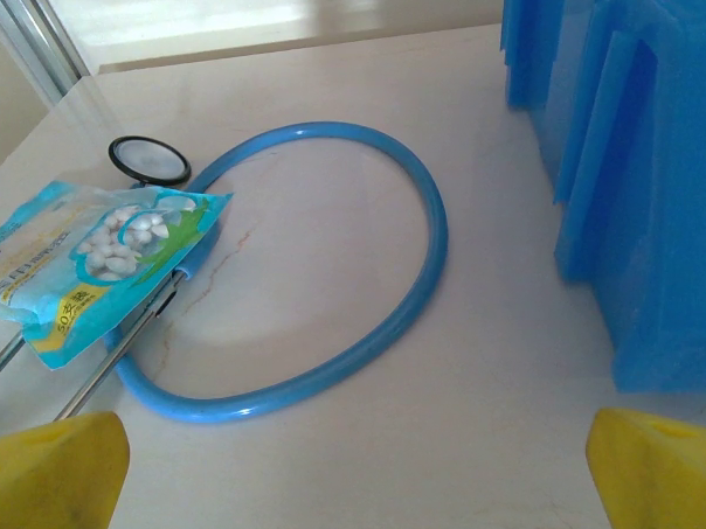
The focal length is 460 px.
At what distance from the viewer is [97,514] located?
8.5cm

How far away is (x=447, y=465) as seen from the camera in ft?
0.490

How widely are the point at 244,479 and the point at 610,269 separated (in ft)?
0.477

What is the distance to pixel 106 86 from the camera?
0.385 metres

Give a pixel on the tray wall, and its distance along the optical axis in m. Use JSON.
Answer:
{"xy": [641, 182], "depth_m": 0.130}

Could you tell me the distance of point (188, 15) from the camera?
0.403 metres

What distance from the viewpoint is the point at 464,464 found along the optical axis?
14.9 cm

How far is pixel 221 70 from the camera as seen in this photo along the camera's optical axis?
14.85 inches

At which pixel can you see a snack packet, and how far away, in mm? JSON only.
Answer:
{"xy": [90, 252], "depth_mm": 190}

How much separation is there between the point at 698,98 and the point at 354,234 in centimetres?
15.0

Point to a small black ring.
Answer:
(149, 160)

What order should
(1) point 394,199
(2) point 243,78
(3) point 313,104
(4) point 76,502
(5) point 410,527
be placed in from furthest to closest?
(2) point 243,78, (3) point 313,104, (1) point 394,199, (5) point 410,527, (4) point 76,502

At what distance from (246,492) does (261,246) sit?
0.379ft

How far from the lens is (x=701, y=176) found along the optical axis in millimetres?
99

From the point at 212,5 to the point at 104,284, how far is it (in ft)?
1.065

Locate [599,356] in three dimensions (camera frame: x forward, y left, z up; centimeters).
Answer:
(16.7, -8.9, -3.4)

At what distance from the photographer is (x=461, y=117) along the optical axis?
28.3 centimetres

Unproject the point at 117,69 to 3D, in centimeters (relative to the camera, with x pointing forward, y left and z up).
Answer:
(44.3, 23.1, 19.1)

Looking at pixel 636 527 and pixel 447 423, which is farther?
pixel 447 423

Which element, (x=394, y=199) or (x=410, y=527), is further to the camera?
(x=394, y=199)
